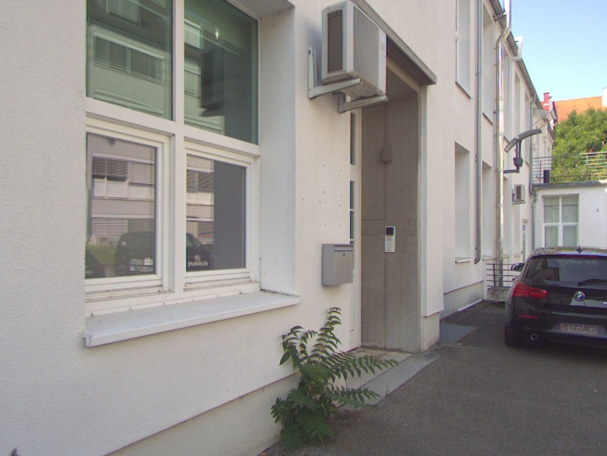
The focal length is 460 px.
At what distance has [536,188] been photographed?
2093 cm

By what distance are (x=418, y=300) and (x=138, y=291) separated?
4450mm

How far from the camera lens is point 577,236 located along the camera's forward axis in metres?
20.1

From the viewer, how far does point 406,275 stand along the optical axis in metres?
6.29

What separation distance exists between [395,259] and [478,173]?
8.40 meters

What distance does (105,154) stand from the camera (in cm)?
213

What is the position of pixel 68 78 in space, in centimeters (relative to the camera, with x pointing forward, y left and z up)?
(194, 102, 62)

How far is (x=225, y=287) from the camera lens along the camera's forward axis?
10.9 feet

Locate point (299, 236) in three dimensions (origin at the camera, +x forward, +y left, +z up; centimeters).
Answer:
(357, 4, -7)

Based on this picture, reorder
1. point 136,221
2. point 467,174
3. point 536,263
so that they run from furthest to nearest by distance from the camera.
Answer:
1. point 467,174
2. point 536,263
3. point 136,221

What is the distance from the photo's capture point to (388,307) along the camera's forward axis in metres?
6.35

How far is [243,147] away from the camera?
3530 millimetres

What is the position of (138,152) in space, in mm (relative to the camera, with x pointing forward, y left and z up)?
(2727, 992, 435)

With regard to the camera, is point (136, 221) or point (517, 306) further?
point (517, 306)

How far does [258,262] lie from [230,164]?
2.51ft

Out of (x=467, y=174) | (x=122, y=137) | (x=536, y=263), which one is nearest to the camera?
(x=122, y=137)

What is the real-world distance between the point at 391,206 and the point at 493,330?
3174 mm

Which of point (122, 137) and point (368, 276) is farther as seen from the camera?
point (368, 276)

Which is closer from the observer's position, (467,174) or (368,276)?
(368,276)

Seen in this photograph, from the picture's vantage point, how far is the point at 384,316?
20.9 feet

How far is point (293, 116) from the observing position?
3508 millimetres

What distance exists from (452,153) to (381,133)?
215 inches

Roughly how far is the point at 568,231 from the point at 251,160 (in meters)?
20.8
